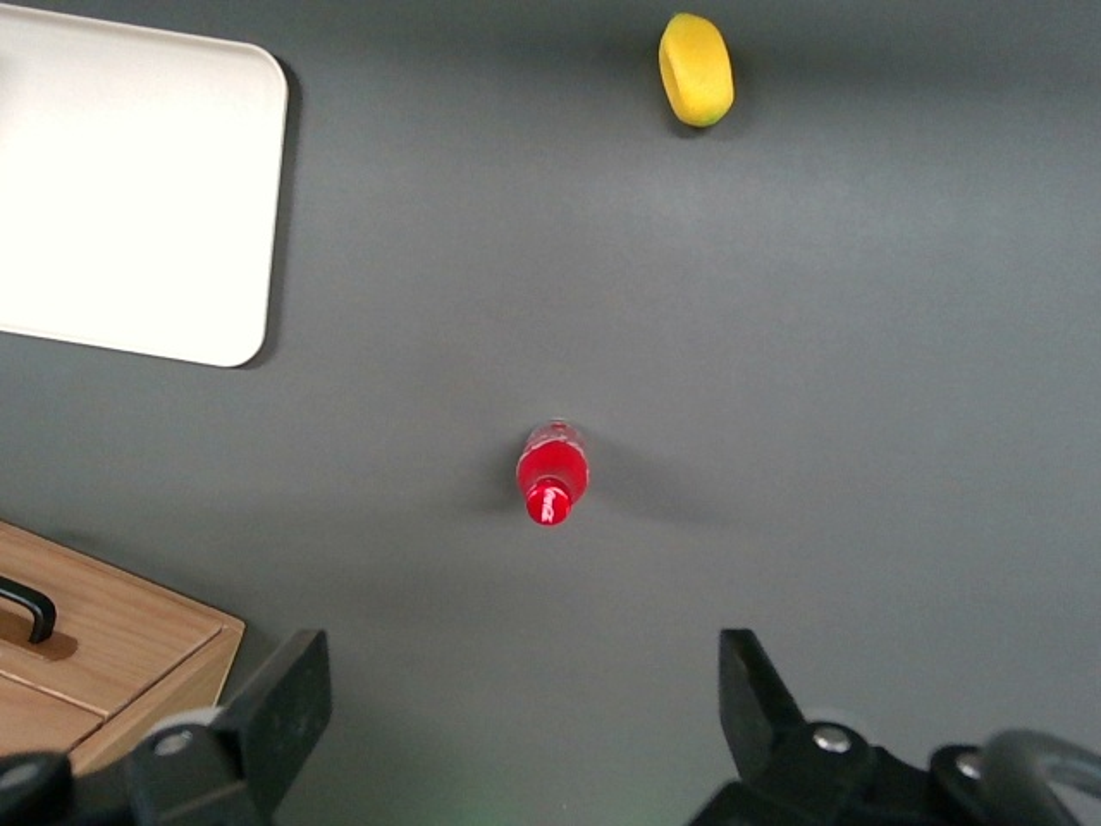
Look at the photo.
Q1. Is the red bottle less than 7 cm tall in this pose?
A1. no

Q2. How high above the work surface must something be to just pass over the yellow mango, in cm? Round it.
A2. 6

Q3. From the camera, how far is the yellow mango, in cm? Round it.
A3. 49

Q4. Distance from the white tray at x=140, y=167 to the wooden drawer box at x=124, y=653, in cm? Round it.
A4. 40

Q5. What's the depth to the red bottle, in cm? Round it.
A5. 44

